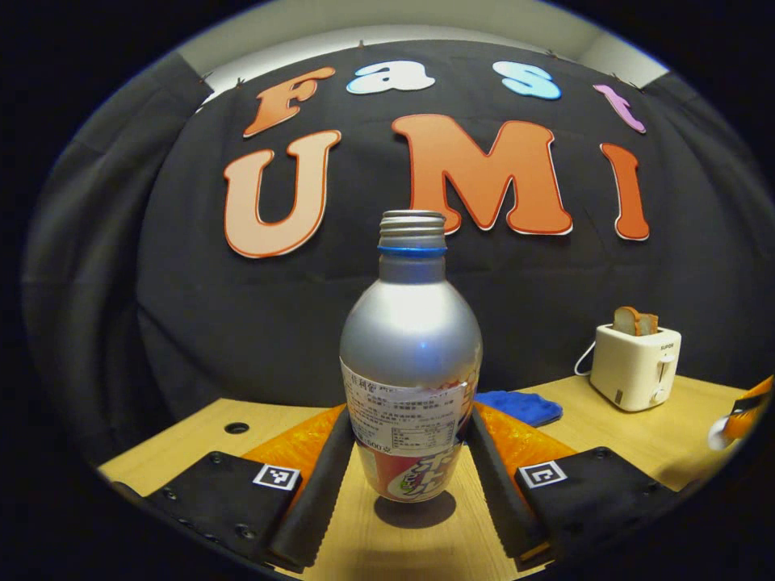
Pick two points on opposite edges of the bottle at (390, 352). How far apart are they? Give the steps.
Real size: about 5.7 cm
Endpoints: (340, 343), (479, 368)
Apparent size = sqrt((479 - 340)^2 + (368 - 343)^2) = 141 px
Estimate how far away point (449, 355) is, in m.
0.088
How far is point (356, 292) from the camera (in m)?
0.440
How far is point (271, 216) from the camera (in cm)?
44.1
